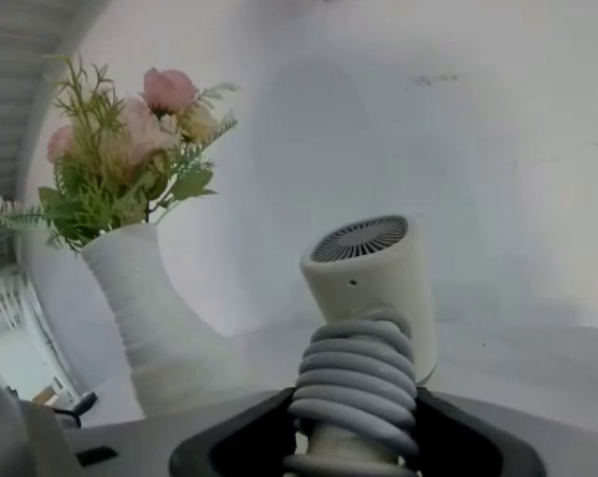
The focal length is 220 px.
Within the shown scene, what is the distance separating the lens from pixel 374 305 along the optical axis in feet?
0.299

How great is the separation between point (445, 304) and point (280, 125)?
0.379 metres

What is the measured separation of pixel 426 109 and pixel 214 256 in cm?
43.5

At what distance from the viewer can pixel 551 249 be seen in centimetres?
20.0

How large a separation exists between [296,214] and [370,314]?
281mm

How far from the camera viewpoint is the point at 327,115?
12.54 inches

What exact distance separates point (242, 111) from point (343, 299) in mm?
389

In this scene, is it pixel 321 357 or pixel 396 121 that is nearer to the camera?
pixel 321 357

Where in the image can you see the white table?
(579, 355)

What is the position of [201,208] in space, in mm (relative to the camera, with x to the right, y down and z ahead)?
(-188, -60, 437)

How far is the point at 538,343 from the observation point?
11.3 centimetres

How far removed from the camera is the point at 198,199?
1.434 ft

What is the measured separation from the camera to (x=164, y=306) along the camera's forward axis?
54.4 cm

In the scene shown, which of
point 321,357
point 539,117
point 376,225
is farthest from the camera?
point 539,117

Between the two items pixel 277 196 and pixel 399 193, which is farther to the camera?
pixel 277 196

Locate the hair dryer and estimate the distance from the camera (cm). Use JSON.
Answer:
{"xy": [367, 286], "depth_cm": 9.1}

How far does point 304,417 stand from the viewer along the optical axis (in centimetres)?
6.5

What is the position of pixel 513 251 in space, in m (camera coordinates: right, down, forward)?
(0.306, 0.005, 0.229)

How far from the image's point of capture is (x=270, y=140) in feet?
1.182
